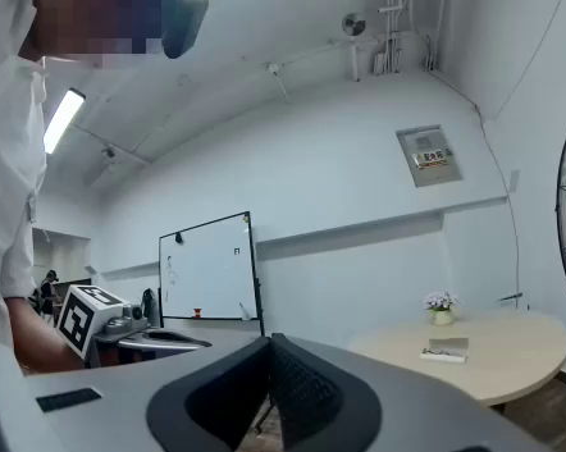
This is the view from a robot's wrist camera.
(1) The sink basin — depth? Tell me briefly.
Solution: I can't tell, because I don't see any sink basin.
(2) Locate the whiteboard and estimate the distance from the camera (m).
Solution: (208, 272), 1.65m
